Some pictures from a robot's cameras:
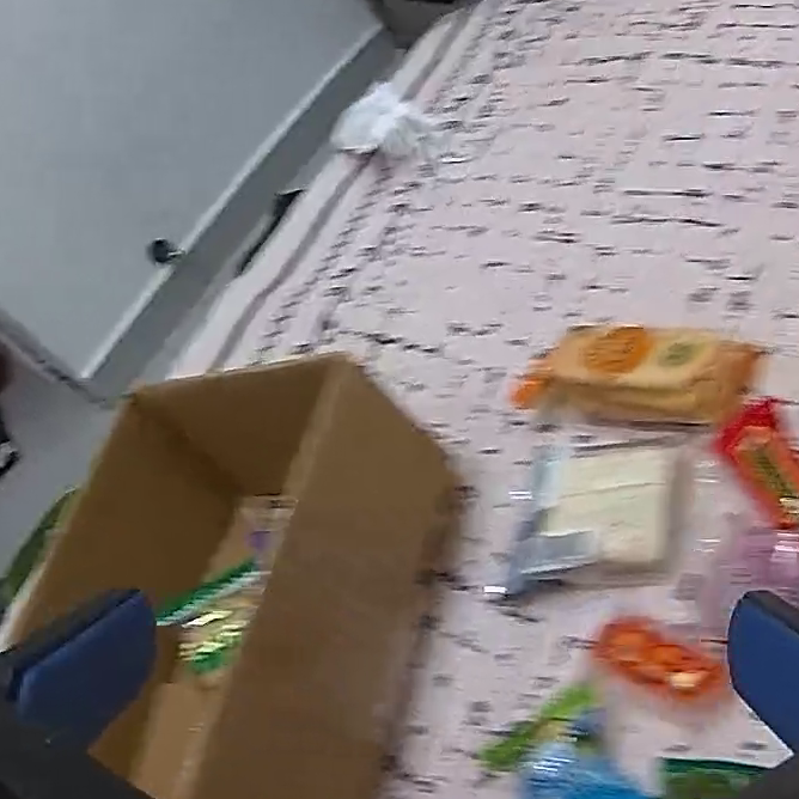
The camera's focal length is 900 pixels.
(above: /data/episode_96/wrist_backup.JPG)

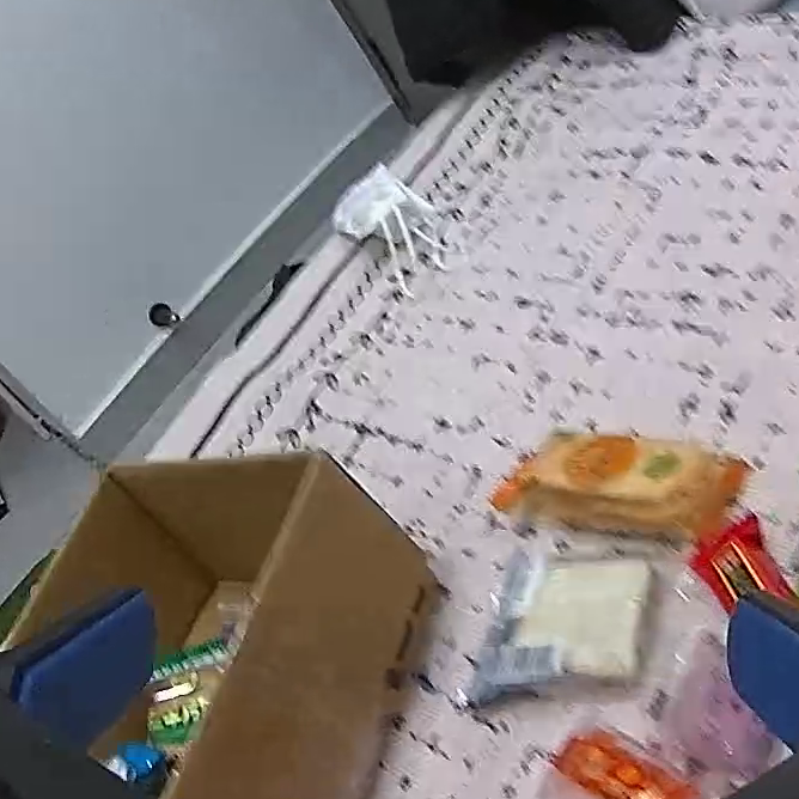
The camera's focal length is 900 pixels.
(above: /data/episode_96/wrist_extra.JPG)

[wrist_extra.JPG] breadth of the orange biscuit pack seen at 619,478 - 4.2cm.
